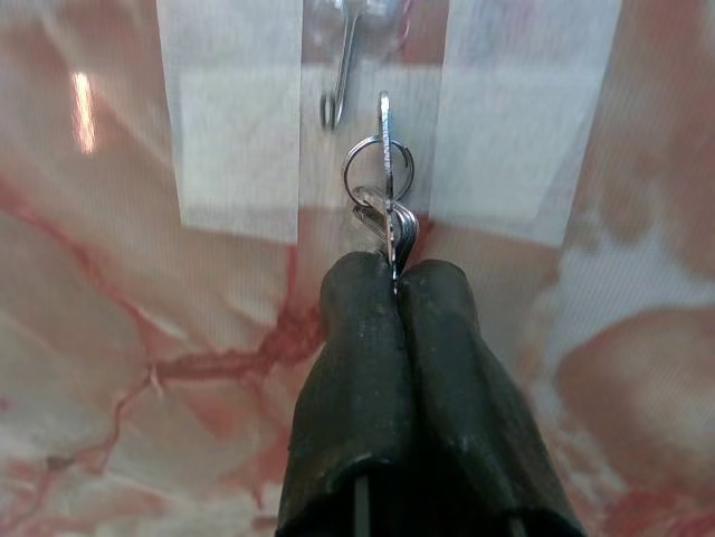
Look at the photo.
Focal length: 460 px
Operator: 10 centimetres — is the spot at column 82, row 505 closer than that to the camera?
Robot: No.
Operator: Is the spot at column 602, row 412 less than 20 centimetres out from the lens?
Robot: Yes.
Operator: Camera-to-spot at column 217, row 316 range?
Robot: About 13.5 centimetres.
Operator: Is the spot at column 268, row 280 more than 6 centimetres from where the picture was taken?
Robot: Yes.
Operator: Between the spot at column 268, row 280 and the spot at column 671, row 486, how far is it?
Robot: About 14.2 centimetres.
